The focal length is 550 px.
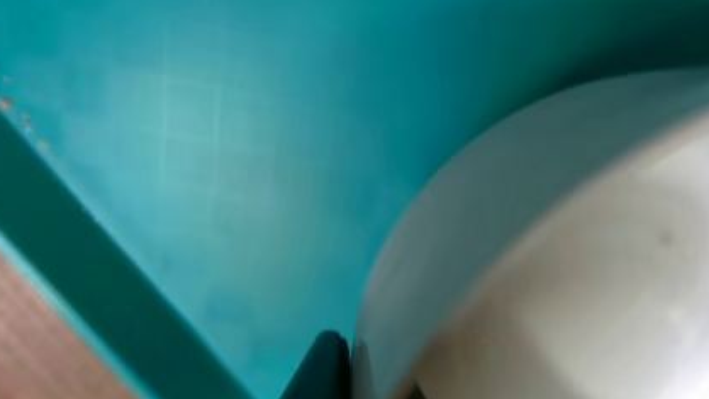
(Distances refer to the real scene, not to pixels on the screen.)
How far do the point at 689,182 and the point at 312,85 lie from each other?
8.3 cm

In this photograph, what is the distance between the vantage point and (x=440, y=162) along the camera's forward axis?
4.75 inches

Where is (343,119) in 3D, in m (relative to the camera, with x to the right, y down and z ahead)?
(-0.002, -0.017, 0.119)

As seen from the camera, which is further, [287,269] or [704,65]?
[287,269]

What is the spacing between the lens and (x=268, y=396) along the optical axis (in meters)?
0.156

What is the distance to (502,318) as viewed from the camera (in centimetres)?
12.7

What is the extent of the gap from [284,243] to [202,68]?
45 mm

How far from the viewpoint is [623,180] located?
0.383 ft

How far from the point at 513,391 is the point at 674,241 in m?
0.049

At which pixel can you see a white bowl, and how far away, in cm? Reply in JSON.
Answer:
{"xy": [628, 284], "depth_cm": 12.7}

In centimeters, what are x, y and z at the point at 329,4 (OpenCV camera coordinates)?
(-0.5, -4.0, 10.9)

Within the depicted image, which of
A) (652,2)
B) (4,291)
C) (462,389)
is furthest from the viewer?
(4,291)

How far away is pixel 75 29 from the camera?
4.65 inches

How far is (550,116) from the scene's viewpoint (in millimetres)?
113

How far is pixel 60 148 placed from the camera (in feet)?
0.429

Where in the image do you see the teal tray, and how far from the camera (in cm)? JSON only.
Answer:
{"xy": [155, 61], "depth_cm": 11.9}

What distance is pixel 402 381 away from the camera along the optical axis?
0.074 meters

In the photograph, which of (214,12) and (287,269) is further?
(287,269)
